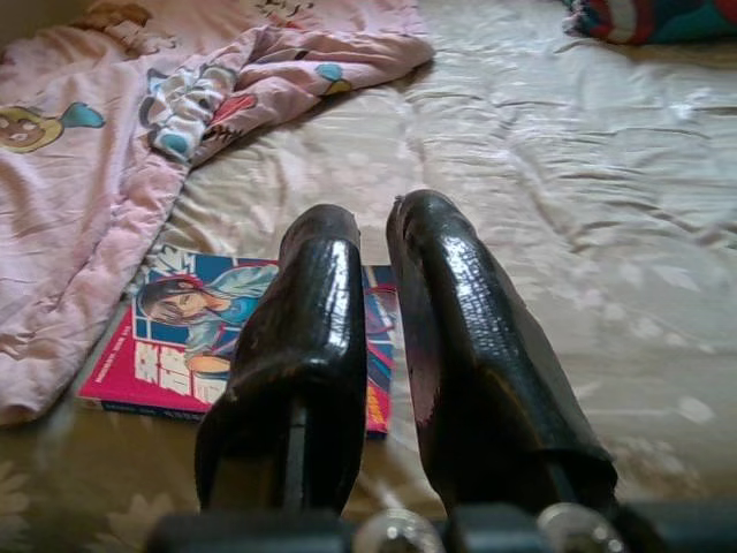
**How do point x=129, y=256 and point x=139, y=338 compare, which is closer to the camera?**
point x=139, y=338

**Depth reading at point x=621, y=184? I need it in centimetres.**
55.3 cm

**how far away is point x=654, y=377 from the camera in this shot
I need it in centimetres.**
35.1 cm

